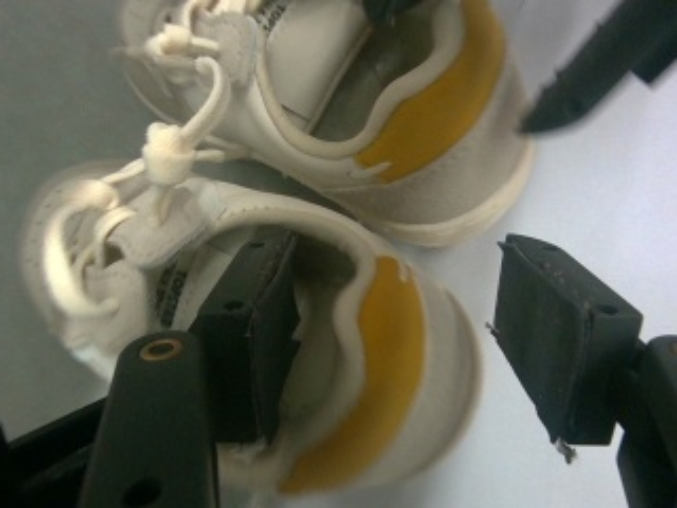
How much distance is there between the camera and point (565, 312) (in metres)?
0.07

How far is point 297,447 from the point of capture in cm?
7.8

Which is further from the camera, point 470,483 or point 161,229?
point 470,483

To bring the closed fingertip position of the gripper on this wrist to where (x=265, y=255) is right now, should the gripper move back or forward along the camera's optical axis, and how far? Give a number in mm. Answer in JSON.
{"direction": "back", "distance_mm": 28}

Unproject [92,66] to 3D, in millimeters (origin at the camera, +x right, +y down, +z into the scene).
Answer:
(-111, -85, 211)

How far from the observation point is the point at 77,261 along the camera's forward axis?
101mm

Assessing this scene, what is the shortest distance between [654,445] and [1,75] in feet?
0.92

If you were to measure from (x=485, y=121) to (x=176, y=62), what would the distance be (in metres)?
0.07

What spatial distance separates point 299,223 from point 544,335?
5.0cm

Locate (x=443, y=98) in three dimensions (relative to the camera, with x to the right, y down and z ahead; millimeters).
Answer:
(22, -33, 95)

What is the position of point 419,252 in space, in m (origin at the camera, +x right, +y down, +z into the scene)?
(0.029, 0.000, 0.164)

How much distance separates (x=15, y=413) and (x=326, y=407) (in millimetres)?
162

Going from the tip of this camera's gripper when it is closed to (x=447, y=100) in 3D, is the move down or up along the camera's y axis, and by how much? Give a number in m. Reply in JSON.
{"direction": "up", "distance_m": 0.040}

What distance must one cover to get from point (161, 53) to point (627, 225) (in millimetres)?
151

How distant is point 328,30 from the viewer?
116mm

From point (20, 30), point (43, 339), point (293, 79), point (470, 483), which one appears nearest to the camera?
point (293, 79)

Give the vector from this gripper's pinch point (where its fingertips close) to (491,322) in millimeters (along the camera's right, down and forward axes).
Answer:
(38, 16, 42)

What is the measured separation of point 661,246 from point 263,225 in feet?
0.44

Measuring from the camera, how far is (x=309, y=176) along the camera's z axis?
11.7 cm

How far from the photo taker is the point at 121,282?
10.0cm

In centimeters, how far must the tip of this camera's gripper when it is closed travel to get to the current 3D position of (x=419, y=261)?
5.3

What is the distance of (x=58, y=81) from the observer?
21.3 centimetres

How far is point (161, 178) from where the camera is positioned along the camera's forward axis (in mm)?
90

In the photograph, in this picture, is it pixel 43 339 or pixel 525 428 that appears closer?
pixel 525 428

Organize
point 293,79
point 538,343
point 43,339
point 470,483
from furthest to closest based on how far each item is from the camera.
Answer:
point 43,339 > point 470,483 > point 293,79 > point 538,343

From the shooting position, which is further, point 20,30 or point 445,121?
point 20,30

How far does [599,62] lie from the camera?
77mm
